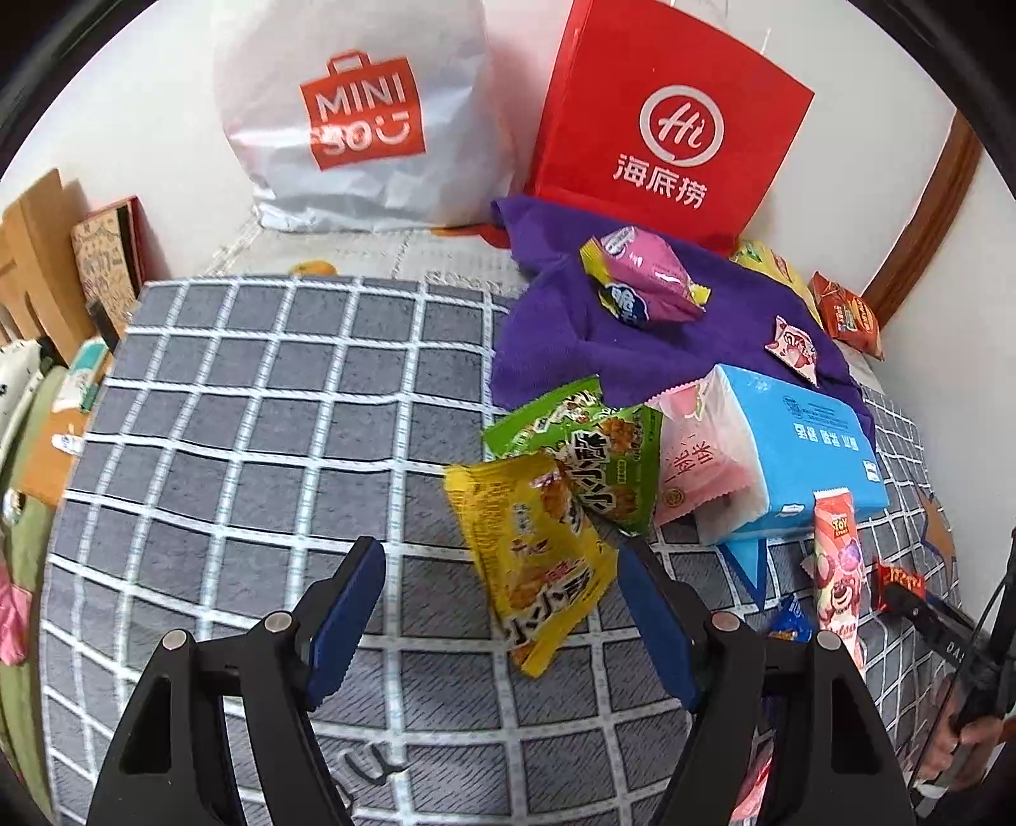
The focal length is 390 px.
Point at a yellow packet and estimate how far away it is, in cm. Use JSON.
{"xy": [545, 566], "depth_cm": 12.8}
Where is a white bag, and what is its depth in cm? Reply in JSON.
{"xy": [404, 127], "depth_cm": 21.4}
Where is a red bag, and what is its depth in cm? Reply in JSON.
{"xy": [668, 127], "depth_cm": 24.0}
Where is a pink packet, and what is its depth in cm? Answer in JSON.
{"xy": [707, 443], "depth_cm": 17.0}
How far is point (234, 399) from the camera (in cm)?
17.5
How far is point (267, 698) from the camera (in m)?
0.05
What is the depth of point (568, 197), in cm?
31.3
